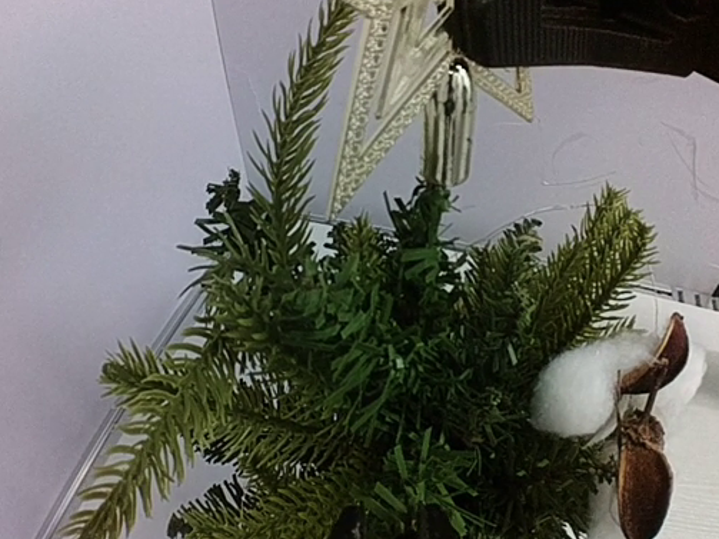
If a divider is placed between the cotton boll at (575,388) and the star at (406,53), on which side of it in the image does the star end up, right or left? left
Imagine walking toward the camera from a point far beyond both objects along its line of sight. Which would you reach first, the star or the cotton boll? the cotton boll
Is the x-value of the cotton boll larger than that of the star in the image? yes
